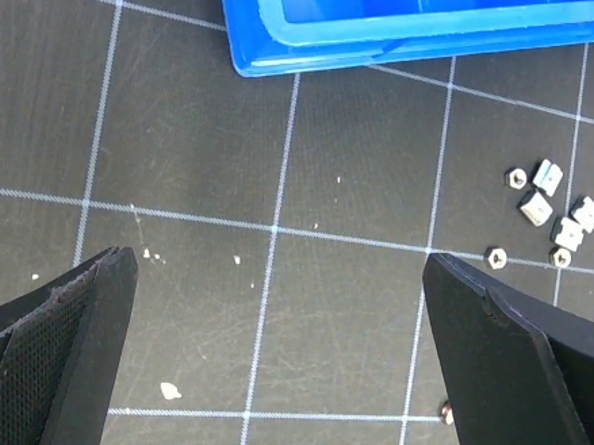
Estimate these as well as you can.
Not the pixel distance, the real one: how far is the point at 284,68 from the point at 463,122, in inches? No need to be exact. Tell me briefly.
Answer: approx 5 inches
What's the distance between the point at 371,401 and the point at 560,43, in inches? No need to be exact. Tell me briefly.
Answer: That's roughly 11 inches.
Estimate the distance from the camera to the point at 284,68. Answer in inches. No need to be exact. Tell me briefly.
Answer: Maybe 12 inches.
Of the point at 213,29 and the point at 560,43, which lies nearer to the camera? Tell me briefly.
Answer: That would be the point at 213,29.
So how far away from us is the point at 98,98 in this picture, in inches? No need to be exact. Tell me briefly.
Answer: That's 11 inches.
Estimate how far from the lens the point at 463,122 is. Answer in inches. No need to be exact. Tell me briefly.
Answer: The depth is 14 inches.
